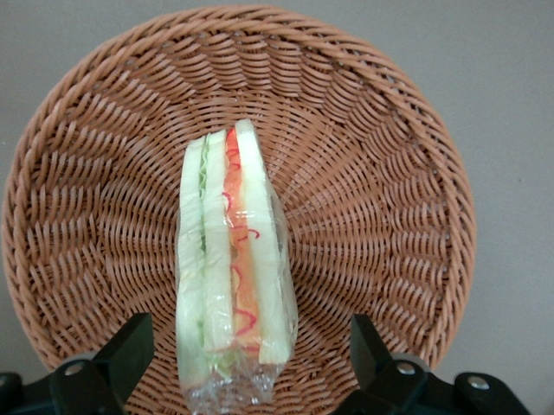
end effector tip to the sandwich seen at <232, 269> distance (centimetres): 3.0
